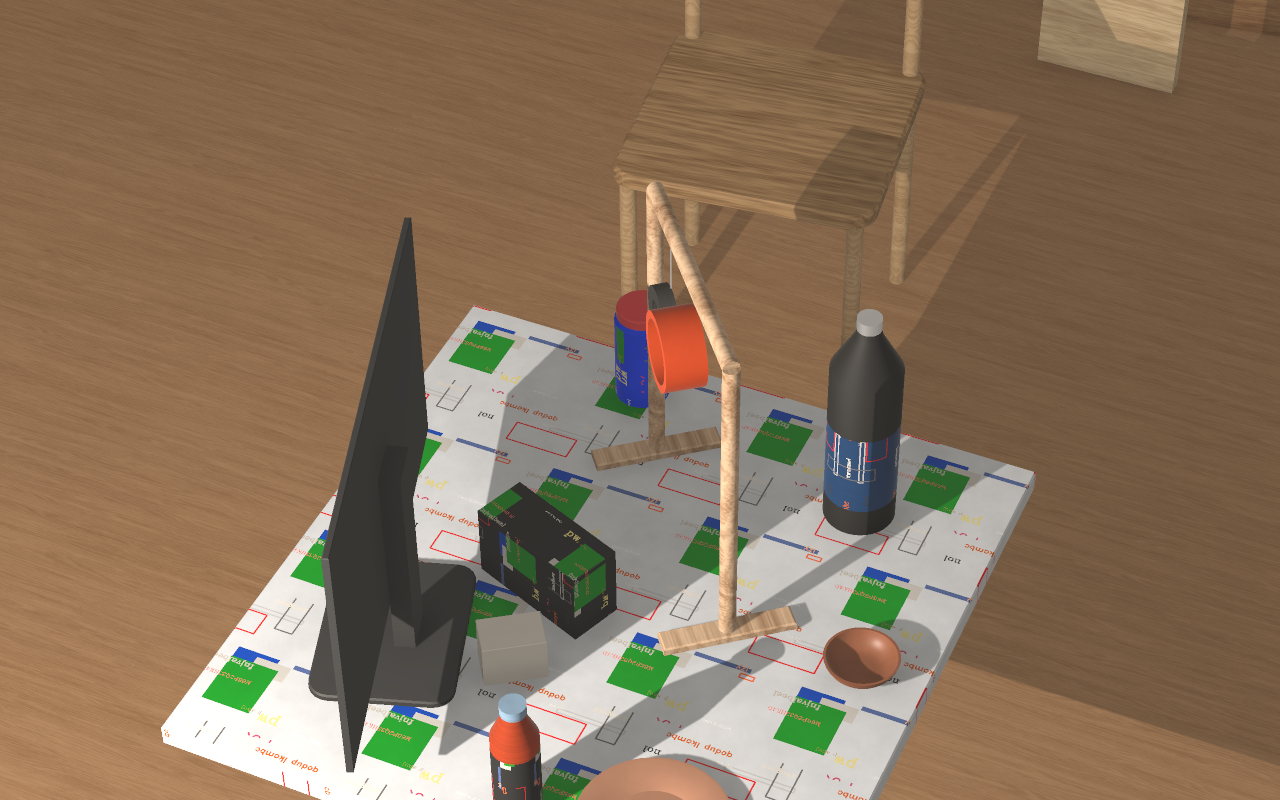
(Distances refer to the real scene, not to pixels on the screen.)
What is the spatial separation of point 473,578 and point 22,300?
6.643 feet

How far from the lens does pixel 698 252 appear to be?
5368 mm

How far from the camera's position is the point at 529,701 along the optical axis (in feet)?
11.12

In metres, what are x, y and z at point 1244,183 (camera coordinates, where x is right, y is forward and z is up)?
(1.116, 5.496, 0.400)

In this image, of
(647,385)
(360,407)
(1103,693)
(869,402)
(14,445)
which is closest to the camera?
(360,407)

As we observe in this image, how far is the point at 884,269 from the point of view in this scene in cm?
532.9

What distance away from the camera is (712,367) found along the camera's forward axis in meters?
5.14

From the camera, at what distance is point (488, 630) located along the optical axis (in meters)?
3.39

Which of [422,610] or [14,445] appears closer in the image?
[422,610]

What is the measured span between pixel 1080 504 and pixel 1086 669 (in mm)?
362

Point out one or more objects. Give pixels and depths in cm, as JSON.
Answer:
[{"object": "bowl", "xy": [861, 657], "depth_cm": 342.9}, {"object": "box", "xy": [512, 648], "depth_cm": 337.3}]

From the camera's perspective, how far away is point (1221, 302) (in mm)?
5255

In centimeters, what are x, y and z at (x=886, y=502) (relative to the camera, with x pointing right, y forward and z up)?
(29.4, 355.5, -12.2)

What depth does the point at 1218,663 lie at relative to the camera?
15.215 ft

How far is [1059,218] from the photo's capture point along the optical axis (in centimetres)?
542.8

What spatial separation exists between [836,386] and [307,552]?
668 millimetres

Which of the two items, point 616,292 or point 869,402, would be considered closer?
point 869,402

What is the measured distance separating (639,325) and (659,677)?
1.541 ft
